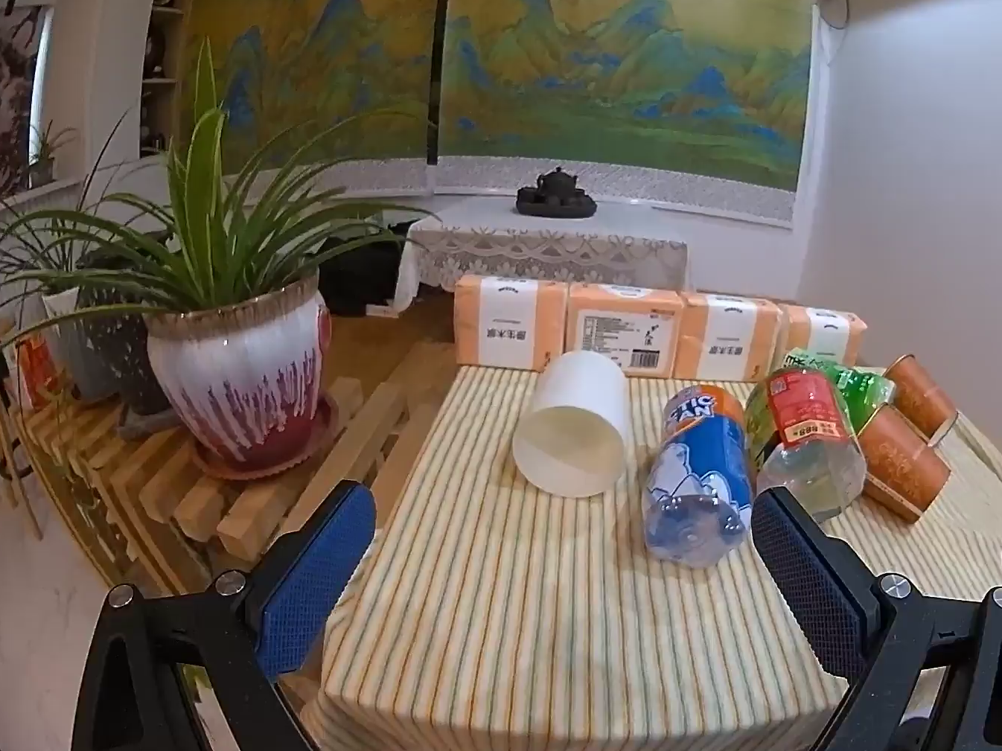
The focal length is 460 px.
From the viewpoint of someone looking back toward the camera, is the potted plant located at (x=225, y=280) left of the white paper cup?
No
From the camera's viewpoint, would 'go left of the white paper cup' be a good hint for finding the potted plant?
Yes
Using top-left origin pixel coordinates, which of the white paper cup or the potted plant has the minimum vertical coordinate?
The potted plant
